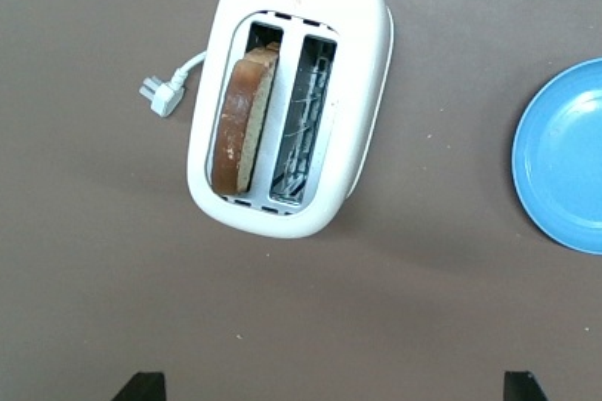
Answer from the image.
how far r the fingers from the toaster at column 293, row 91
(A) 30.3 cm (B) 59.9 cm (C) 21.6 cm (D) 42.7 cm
(A)
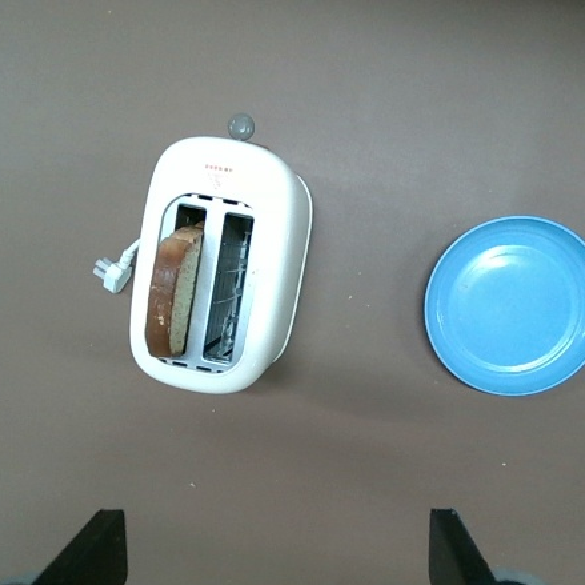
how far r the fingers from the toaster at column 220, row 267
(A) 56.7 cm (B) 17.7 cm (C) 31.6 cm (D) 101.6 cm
(C)
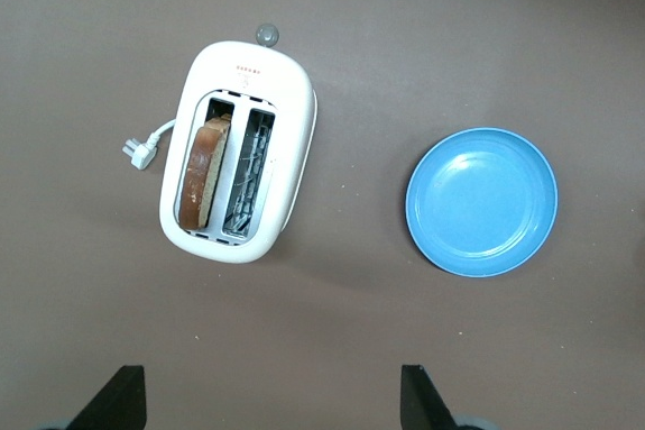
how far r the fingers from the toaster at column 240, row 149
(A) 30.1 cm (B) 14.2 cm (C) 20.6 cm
(A)
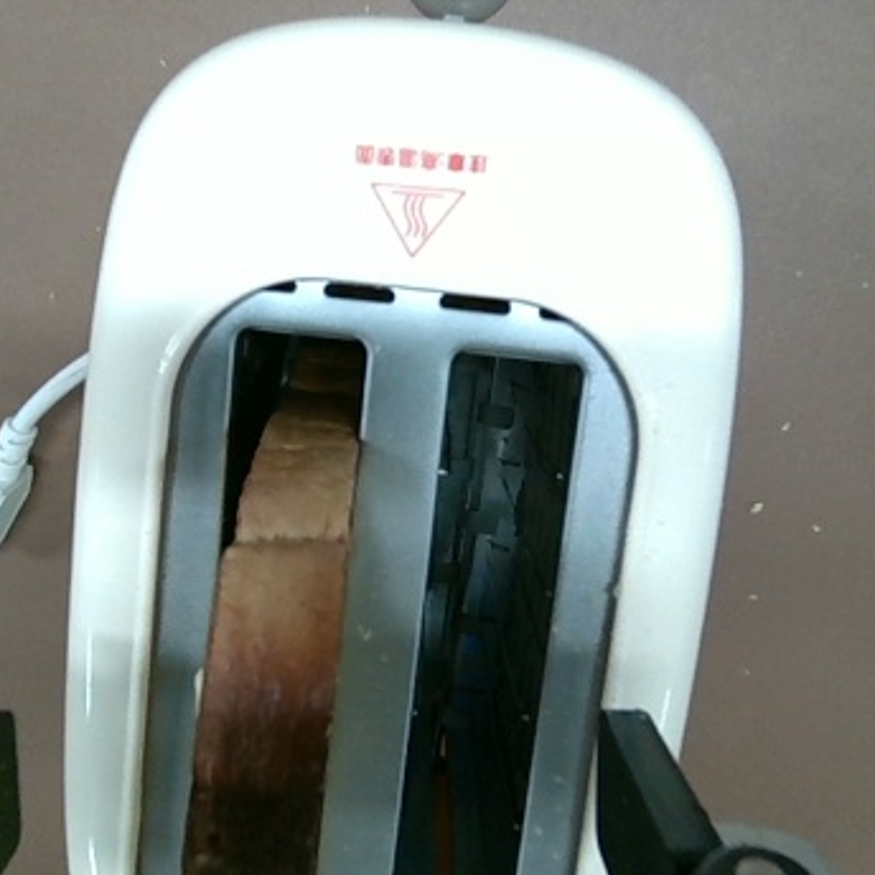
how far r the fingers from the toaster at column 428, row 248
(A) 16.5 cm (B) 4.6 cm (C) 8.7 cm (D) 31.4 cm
(C)
